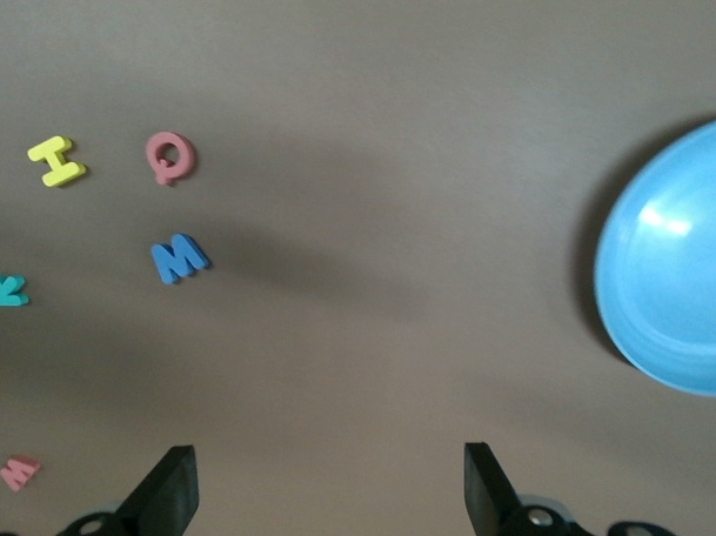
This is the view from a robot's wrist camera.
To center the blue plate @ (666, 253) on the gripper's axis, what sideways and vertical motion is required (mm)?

Right: 232 millimetres, then up: 63 millimetres.

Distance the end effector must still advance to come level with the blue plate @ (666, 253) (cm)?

16.8 centimetres.

